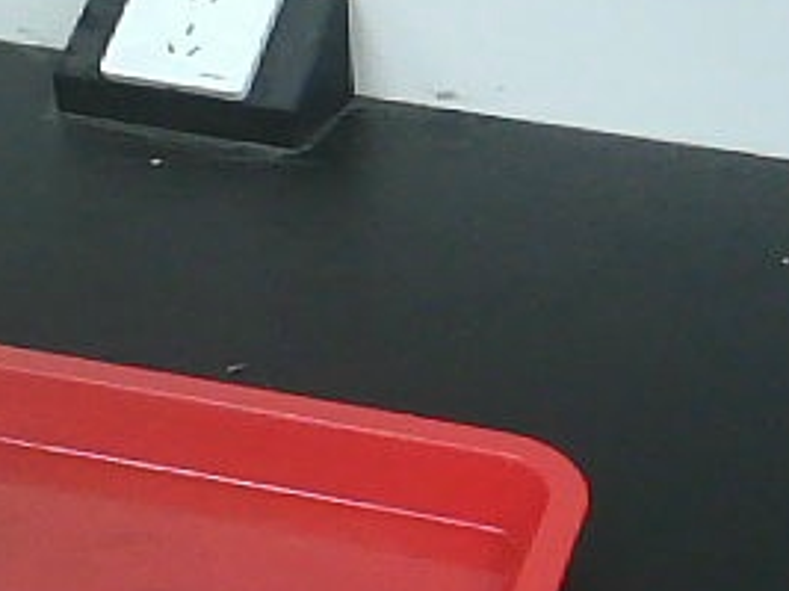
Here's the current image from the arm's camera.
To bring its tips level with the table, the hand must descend 26 centimeters.
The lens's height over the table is 35 centimeters.
